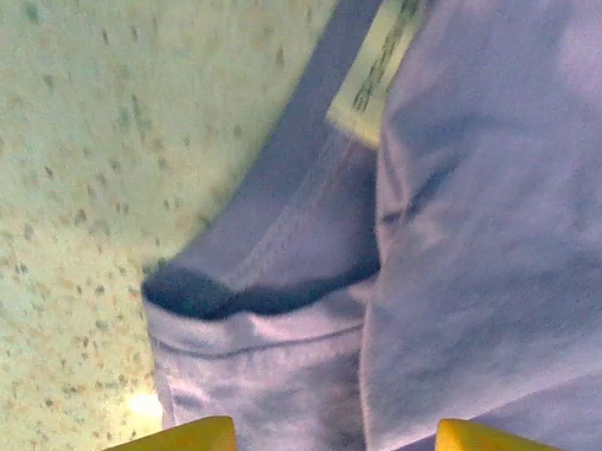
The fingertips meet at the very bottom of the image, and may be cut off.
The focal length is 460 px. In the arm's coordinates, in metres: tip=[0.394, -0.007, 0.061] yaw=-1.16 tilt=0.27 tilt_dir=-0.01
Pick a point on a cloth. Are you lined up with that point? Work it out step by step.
Cloth: at (498, 269)
Spot straight below the gripper: (318, 354)
Gap right in the image ≈ 0.050 m
Gap up in the image ≈ 0.026 m
Image right, in the arm's axes = (cos(yaw), sin(yaw)) = (cos(-1.16), sin(-1.16)) = (0.399, -0.917)
Image up, in the arm's axes = (-sin(yaw), cos(yaw)) = (0.917, 0.399)
Move = gap right * image right + gap up * image up = 0.050 * (0.399, -0.917) + 0.026 * (0.917, 0.399) = (0.044, -0.035) m
Target = tip + move = (0.394, -0.007) + (0.044, -0.035) = (0.438, -0.042) m
Length of the move = sqrt(0.044^2 + (-0.035)^2) = 0.056 m
Lined up (within 0.02 m)? 0.056 >= 0.02, so no
